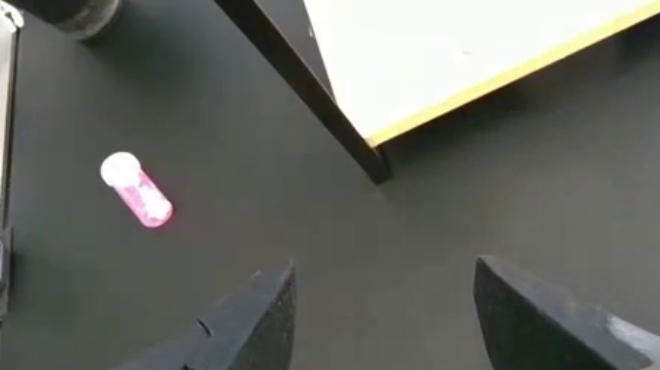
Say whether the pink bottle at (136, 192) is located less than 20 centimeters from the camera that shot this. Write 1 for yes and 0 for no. 0
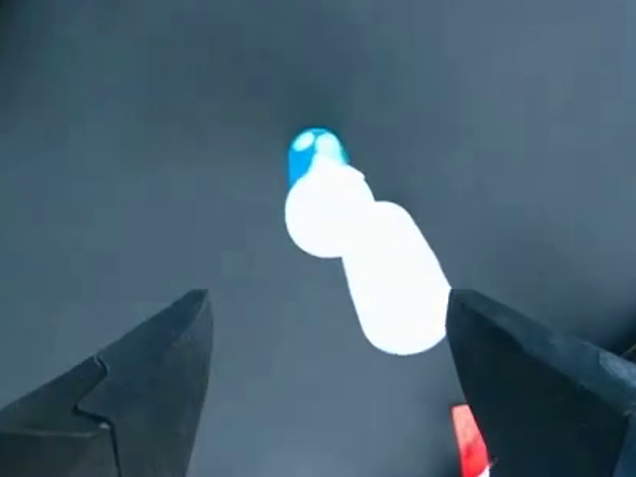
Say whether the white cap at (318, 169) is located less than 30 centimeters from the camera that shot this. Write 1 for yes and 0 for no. 1
